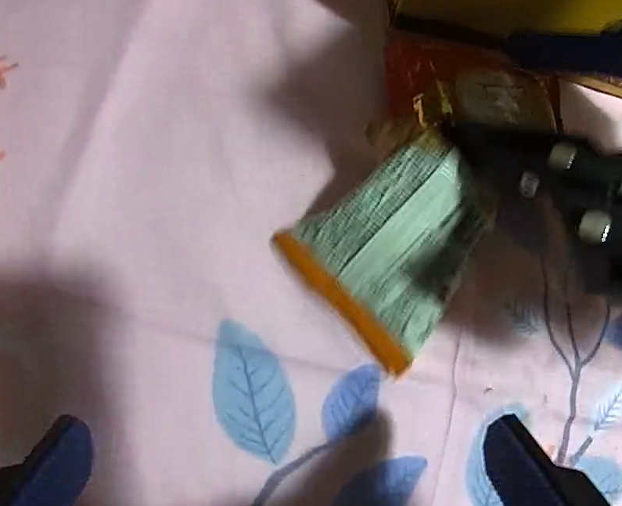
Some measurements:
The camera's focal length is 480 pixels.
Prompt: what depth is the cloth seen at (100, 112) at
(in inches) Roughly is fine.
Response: 7

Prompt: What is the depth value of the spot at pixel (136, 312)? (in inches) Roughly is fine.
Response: 6

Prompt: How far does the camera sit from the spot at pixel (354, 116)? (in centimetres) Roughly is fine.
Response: 19

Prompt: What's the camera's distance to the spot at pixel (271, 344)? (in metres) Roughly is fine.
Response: 0.15

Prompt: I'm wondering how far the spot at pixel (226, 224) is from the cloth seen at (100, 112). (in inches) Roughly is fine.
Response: 3

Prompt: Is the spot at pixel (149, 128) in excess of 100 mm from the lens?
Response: Yes

